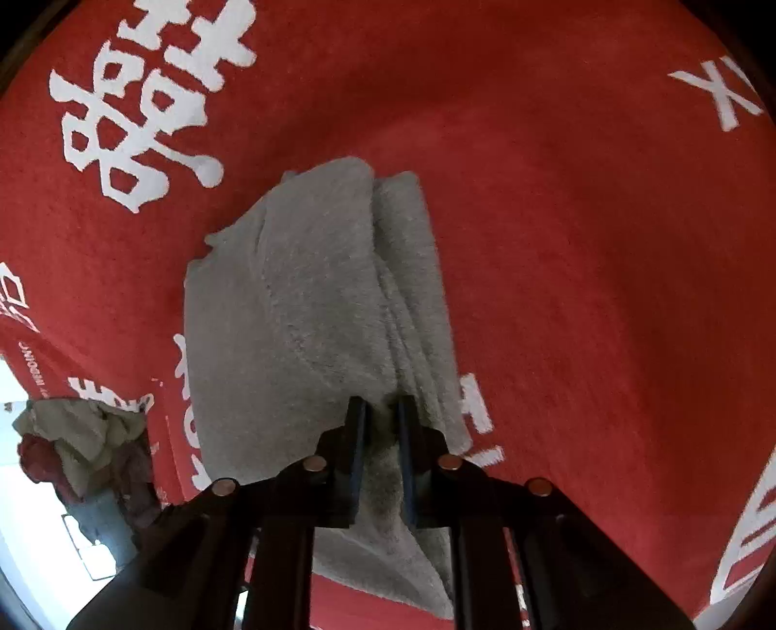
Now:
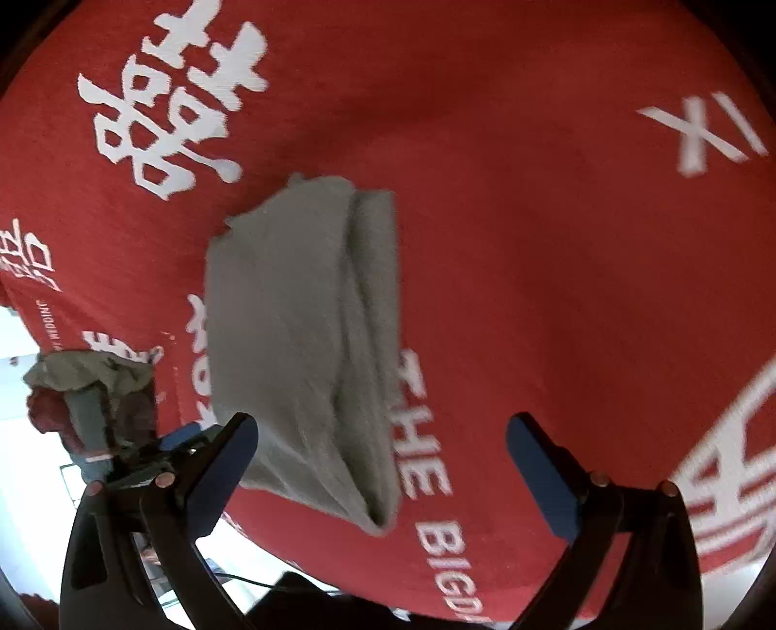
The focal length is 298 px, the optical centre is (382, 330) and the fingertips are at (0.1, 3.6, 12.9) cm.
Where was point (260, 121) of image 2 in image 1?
[246, 104]
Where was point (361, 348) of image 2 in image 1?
[417, 373]
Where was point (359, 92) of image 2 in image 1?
[369, 63]
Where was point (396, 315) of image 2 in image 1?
[448, 328]
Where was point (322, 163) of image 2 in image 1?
[321, 155]
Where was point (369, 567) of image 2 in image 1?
out of view
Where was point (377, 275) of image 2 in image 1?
[417, 276]
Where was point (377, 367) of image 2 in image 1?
[437, 398]
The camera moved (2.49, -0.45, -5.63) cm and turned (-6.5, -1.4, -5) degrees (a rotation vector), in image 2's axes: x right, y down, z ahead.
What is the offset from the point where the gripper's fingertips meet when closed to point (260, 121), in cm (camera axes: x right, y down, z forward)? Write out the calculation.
Same point in image 1: (246, 104)
Lens distortion: too large to triangulate
Depth ≈ 18.9 cm
Right of the camera ≈ -10.2 cm
Down from the camera ≈ -17.6 cm
From the fingertips = (right, down, depth) − fingertips = (-10.2, -17.6, 18.9) − (0.1, 3.6, 12.9) = (-10.3, -21.2, 6.0) cm
Would the fingertips close on that exact spot? no
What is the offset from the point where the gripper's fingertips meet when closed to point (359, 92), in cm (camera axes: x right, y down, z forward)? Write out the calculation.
Same point in image 1: (369, 63)
Lens distortion: too large to triangulate
Depth ≈ 18.2 cm
Right of the camera ≈ -1.9 cm
Down from the camera ≈ -19.1 cm
From the fingertips = (right, down, depth) − fingertips = (-1.9, -19.1, 18.2) − (0.1, 3.6, 12.9) = (-2.0, -22.7, 5.3) cm
Would the fingertips close on that exact spot? no
